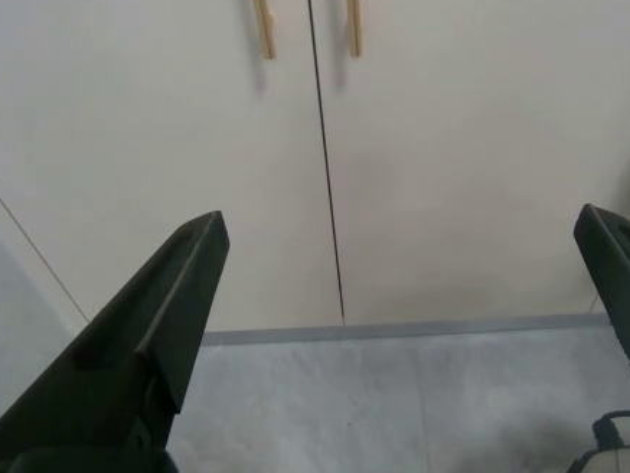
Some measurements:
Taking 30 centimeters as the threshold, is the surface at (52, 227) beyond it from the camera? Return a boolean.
true
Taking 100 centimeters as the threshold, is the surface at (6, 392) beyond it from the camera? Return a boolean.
false
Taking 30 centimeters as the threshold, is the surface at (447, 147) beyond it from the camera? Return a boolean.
true
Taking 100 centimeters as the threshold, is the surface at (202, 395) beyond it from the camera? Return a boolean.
false
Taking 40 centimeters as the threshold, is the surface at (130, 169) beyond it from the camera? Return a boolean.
true
